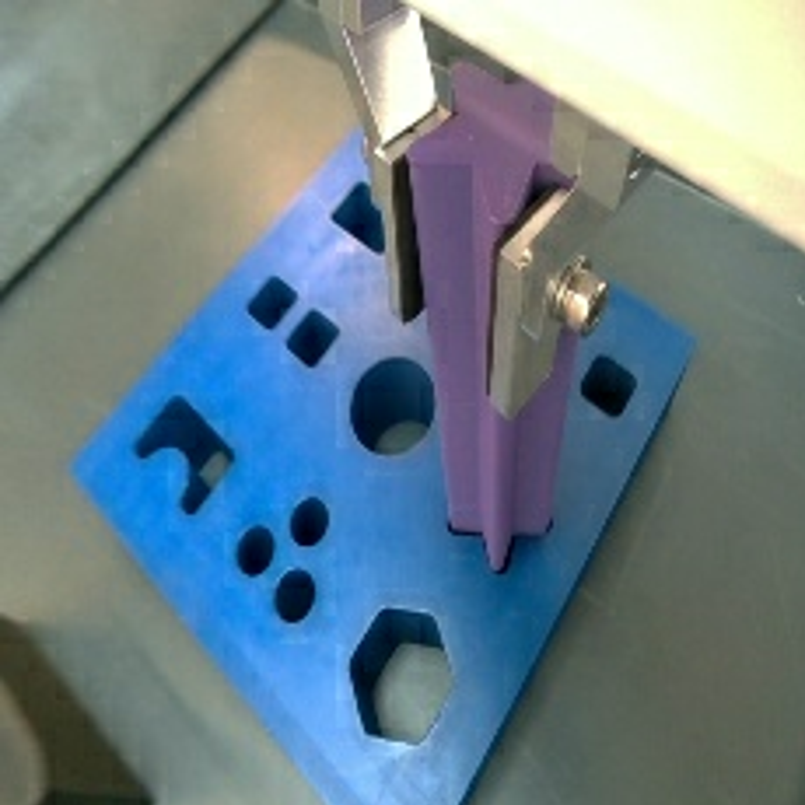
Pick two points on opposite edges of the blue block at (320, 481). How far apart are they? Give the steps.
Real size ≈ 23.1 cm
Opposite edges: (142, 381), (557, 615)
Size in pixels = √((557 − 142)² + (615 − 381)²) = 476 px
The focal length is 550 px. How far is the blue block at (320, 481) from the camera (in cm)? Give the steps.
Depth = focal length × real size / size in pixels = 550 × 23.1 / 476 = 26.7 cm
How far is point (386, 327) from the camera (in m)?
0.290
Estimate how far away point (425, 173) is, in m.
0.125
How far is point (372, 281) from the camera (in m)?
0.302
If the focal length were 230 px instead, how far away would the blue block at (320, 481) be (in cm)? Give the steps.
Depth = focal length × real size / size in pixels = 230 × 23.1 / 476 = 11.2 cm
